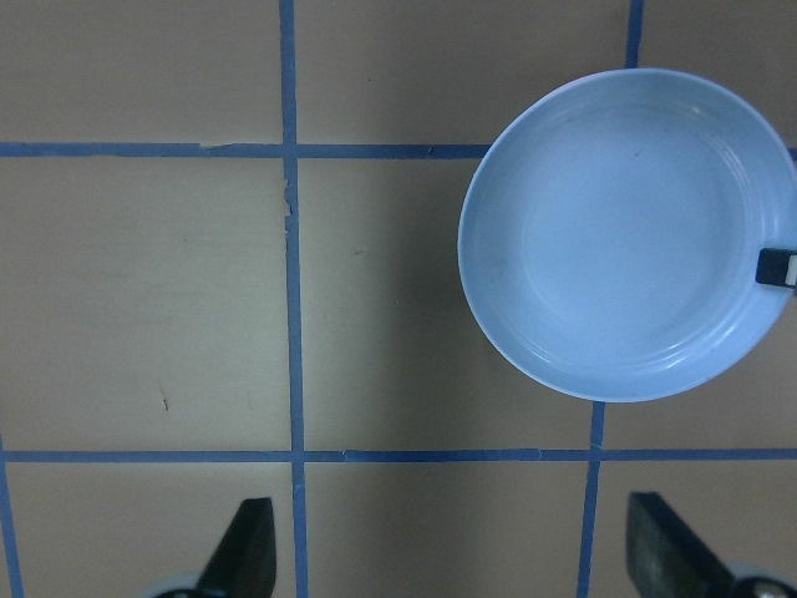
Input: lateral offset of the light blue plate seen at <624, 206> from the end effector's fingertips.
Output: Looks like 149 mm right.
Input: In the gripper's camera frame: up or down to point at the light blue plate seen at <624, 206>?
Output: Camera frame says up.
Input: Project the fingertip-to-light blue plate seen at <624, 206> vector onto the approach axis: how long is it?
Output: 278 mm or so.
